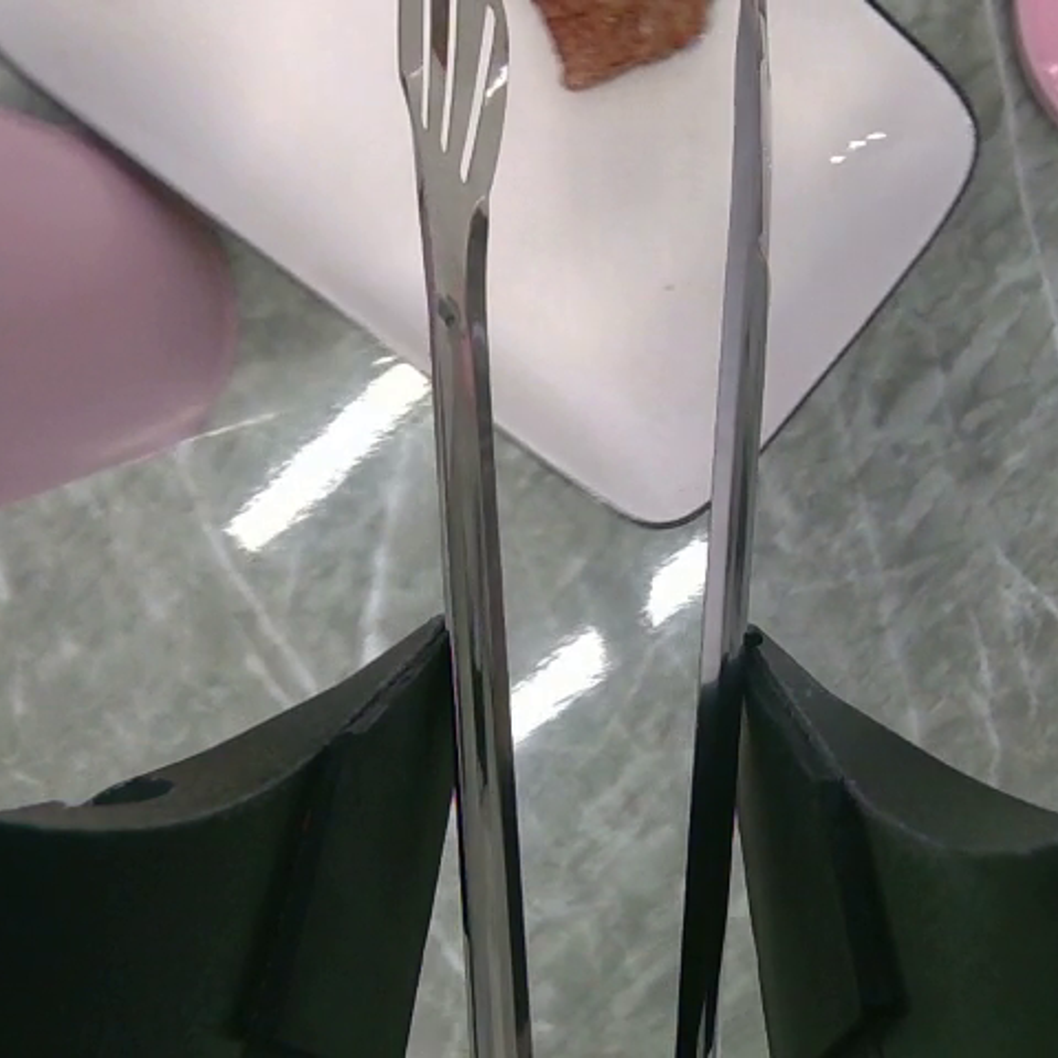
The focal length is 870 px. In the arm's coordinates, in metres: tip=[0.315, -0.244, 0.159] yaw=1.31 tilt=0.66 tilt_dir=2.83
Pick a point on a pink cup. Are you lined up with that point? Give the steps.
Pink cup: at (40, 309)
Spot straight below the gripper: (602, 507)
Offset right in the picture ≈ -0.120 m
Offset up in the picture ≈ 0.057 m
Picture right, in the arm's axes = (cos(yaw), sin(yaw)) = (cos(1.31), sin(1.31)) = (0.258, 0.966)
Picture up, in the arm's axes = (-sin(yaw), cos(yaw)) = (-0.966, 0.258)
Move = offset right × picture right + offset up × picture up = -0.120 × (0.258, 0.966) + 0.057 × (-0.966, 0.258) = (-0.086, -0.101) m
Target = tip + move = (0.315, -0.244) + (-0.086, -0.101) = (0.229, -0.345) m
Distance to move = √((-0.086)² + (-0.101)²) = 0.133 m
Lined up (within 0.02 m)? 0.133 ≥ 0.02, so no
